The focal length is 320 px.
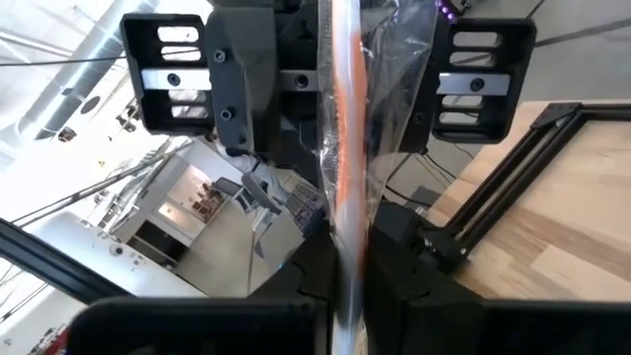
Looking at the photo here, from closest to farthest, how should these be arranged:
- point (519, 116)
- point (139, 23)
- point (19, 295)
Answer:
point (139, 23), point (519, 116), point (19, 295)

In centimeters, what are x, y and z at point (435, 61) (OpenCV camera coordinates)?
(5.3, -5.2, 14.1)

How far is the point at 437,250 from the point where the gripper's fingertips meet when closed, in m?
0.51

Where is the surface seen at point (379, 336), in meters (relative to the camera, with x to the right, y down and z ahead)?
(0.015, 0.038, 0.076)

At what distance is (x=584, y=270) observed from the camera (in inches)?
15.66

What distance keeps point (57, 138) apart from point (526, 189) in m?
4.05

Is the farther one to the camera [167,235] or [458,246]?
[167,235]

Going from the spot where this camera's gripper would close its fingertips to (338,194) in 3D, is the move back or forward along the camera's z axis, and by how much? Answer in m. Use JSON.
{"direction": "back", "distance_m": 0.026}

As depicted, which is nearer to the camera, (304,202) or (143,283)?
(304,202)

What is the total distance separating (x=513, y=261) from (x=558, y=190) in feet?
0.45

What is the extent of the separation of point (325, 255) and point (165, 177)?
4811mm

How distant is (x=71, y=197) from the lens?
3.67 m

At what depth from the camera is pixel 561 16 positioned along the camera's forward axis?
242.8 centimetres

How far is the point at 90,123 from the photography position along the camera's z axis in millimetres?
3532

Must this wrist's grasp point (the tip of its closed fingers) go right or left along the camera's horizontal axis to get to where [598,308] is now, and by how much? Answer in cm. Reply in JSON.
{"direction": "right", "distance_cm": 2.0}

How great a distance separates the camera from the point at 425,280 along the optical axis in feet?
0.21

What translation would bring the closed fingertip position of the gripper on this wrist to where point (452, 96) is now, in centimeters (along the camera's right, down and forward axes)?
(5.8, -6.0, 5.1)

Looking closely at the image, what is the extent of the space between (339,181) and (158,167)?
4801 mm

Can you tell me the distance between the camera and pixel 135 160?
429.7cm

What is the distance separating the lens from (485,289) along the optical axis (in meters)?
0.49

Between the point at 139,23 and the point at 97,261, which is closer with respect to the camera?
the point at 139,23

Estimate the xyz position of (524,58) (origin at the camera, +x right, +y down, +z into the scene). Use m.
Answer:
(0.093, -0.053, 0.141)

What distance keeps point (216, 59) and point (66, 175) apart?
4339 millimetres

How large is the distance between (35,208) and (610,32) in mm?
5061

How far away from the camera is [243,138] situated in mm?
149

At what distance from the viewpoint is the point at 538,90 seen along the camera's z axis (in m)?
2.07

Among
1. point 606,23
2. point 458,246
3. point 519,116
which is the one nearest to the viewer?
point 458,246
